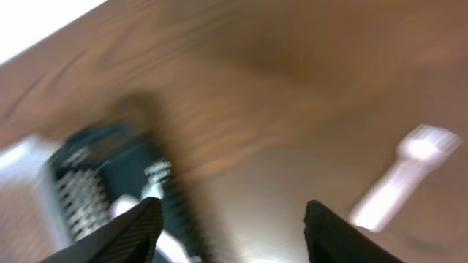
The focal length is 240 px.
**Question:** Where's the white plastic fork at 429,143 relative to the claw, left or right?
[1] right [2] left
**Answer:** [1]

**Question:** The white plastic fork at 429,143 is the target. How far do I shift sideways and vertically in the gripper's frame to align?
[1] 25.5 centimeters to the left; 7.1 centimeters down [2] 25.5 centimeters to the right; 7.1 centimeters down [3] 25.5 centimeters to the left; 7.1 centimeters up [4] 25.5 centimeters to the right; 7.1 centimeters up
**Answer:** [2]

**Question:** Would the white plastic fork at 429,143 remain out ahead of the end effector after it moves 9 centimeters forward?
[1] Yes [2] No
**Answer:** [1]

